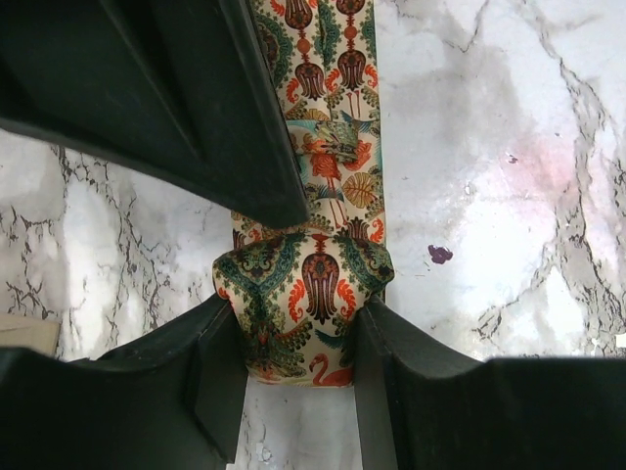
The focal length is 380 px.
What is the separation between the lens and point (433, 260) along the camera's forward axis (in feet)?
0.51

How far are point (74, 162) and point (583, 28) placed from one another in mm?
231

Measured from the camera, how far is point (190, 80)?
0.09 metres

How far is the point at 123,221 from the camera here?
0.17 metres

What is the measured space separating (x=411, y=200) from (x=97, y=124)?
0.376 ft

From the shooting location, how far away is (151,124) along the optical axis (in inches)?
3.67

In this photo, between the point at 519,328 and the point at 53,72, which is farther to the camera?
the point at 519,328

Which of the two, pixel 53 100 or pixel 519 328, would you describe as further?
pixel 519 328

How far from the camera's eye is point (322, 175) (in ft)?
0.50

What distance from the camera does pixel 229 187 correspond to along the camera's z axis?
0.355ft

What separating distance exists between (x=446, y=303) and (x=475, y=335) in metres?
0.02

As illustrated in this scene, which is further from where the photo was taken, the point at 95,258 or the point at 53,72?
the point at 95,258

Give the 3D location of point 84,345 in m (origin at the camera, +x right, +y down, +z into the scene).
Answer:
(-0.099, 0.045, 0.163)

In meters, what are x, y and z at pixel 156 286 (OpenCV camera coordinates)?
(-0.068, 0.020, 0.163)

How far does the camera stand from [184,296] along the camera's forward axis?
0.16m

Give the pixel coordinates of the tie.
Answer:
(323,196)

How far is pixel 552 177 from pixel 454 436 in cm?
15.7

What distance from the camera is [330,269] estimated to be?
0.12 metres
